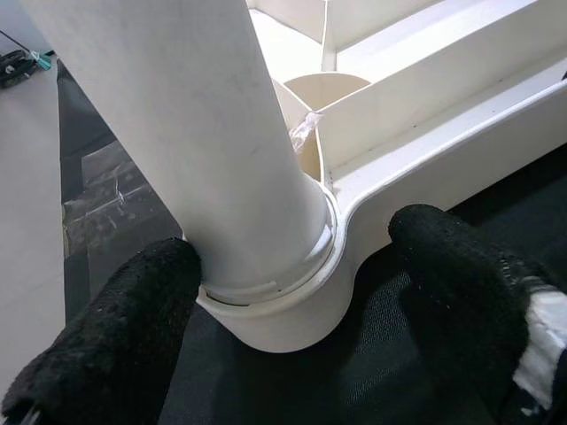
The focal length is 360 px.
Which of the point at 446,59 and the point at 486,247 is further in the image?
the point at 446,59

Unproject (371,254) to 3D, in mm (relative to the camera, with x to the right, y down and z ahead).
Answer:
(30, 15, 128)

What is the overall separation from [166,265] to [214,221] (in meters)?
0.015

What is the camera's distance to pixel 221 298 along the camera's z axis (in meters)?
0.100

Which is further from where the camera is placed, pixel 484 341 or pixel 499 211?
pixel 499 211

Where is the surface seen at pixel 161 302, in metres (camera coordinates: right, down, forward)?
(-0.026, 0.018, 0.074)

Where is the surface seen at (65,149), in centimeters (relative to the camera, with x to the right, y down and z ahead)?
(-18.0, -5.2, 29.2)

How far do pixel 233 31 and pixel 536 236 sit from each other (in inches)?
5.01

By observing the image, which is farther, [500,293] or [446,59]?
[446,59]

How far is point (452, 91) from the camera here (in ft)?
0.558

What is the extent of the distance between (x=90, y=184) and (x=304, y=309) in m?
0.199

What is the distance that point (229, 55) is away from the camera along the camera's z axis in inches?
2.50

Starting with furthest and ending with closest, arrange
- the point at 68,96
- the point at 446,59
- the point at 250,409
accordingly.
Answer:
the point at 68,96
the point at 446,59
the point at 250,409

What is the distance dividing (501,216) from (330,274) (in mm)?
83

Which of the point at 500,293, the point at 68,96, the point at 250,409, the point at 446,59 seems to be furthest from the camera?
the point at 68,96

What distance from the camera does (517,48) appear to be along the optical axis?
169 millimetres

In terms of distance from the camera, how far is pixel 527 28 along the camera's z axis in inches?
6.44

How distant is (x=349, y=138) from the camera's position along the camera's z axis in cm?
16.6

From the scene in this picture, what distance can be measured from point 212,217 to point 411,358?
0.080 meters

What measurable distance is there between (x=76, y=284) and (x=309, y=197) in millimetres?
151

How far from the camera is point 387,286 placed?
13.2 cm

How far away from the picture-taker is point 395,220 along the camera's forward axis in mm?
102

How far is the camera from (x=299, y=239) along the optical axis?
0.093 metres
